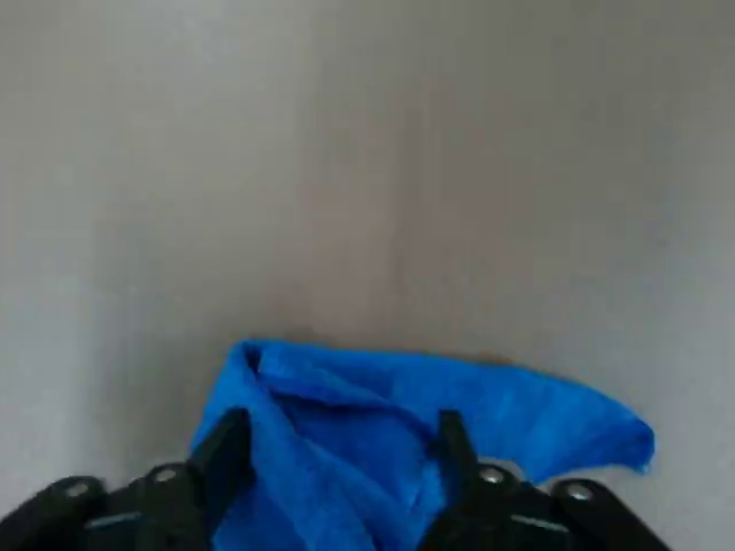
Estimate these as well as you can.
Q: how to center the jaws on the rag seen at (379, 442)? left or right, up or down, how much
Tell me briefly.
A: About 1.2 centimeters to the right and 0.5 centimeters down.
